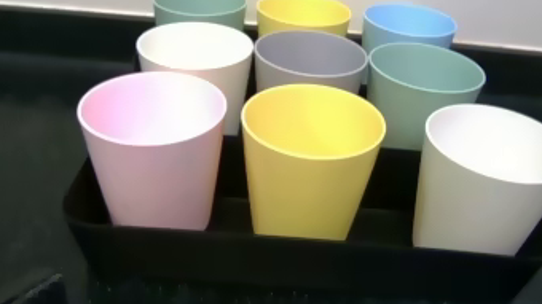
1. please estimate depth for the spot at pixel x=5, y=32
No need to be exact. Tell me briefly.
I'd say 19in.
2. what is distance of the spot at pixel x=54, y=13 to the camera
No need to be exact. Tell me briefly.
The depth is 18in.
3. Identify the one closer to the camera: the spot at pixel x=112, y=91 or the spot at pixel x=200, y=59. Tell me briefly.
the spot at pixel x=112, y=91
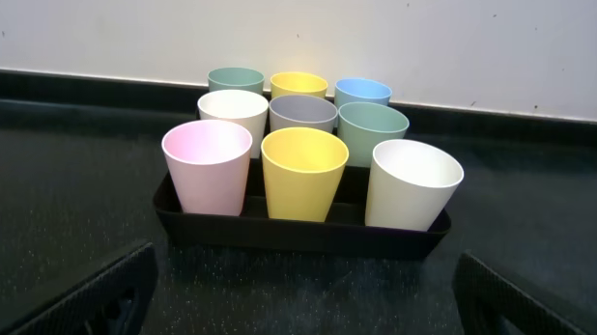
4. please estimate depth for the spot at pixel x=208, y=327
No need to be exact. Tell me briefly.
I'd say 9in.
5. what is distance of the spot at pixel x=283, y=190 to the camera
No need to be exact. Tell me briefly.
The depth is 10in.
6. Identify the one closer to the camera: the spot at pixel x=585, y=198 or the spot at pixel x=564, y=148. Tell me briefly.
the spot at pixel x=585, y=198
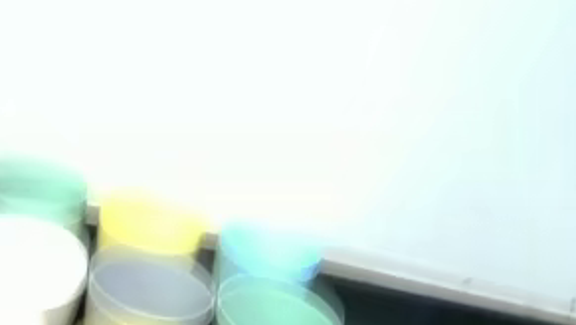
7. please estimate depth for the spot at pixel x=14, y=149
No need to be exact. Tell me briefly.
I'd say 18in.
8. what is distance of the spot at pixel x=99, y=161 to the camera
No need to be exact. Tell me briefly.
The depth is 19in.
9. Identify the one closer to the camera: the spot at pixel x=141, y=108 or the spot at pixel x=485, y=258. Tell me briefly.
the spot at pixel x=141, y=108
